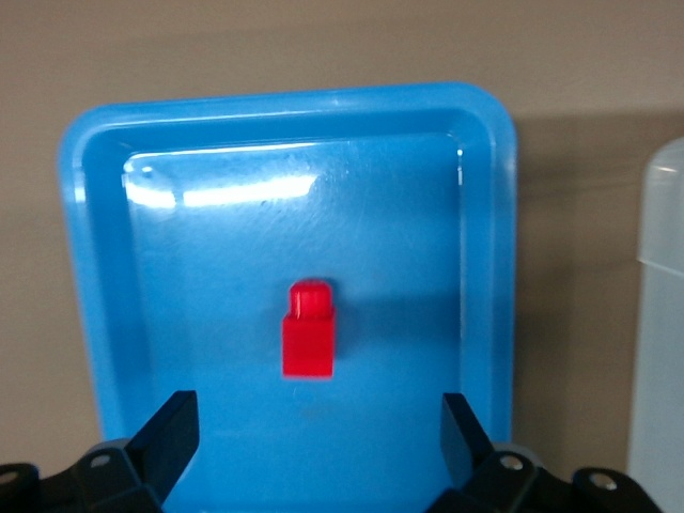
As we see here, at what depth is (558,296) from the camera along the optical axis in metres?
0.271

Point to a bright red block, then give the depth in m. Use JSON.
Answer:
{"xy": [309, 331], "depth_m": 0.247}

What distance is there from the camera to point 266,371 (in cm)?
28.9

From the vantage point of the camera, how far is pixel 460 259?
0.269 meters

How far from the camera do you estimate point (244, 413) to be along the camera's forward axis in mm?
295

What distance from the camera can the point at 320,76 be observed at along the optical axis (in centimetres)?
25.4

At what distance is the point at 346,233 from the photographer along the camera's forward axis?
0.270m

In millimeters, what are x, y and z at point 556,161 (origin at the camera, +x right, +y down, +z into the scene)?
(132, -62, 257)

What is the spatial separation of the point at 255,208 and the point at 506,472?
213 millimetres

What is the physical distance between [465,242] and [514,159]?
0.059 metres

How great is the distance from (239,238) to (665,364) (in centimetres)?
29.6

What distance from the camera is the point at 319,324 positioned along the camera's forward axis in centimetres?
24.6

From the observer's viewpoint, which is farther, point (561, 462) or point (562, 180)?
point (561, 462)

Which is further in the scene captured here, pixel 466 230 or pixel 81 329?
pixel 81 329

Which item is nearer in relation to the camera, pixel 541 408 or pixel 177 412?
pixel 177 412

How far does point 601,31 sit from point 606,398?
0.771 ft

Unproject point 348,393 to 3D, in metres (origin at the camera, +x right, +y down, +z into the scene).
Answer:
(0.002, 0.093, 0.289)

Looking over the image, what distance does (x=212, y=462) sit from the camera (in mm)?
303
